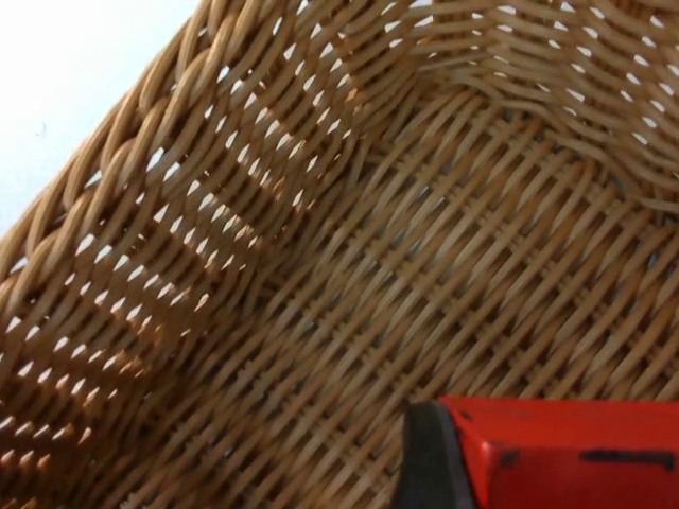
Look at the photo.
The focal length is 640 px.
At what distance from the camera does the red cube at column 573, row 451 appear?
3.3 inches
Between the point at column 509, row 42 and the point at column 35, row 146, how much farther out is the latter?
2.0 inches
Where along the depth axis is the point at column 542, row 304, counting from the camera?
6.8 inches
The point at column 164, row 68 from the red cube at column 573, row 451, distance?
4.5 inches
what depth is the point at column 320, row 44 at
6.3 inches
Tell me the distance between the point at column 35, row 146 and the point at column 311, row 179.
4.1 inches
ok so the point at column 164, row 68 and the point at column 311, row 179, which one is further away from the camera in this shot
the point at column 311, row 179
Give me the range from the camera to the point at column 80, row 220.
5.6 inches
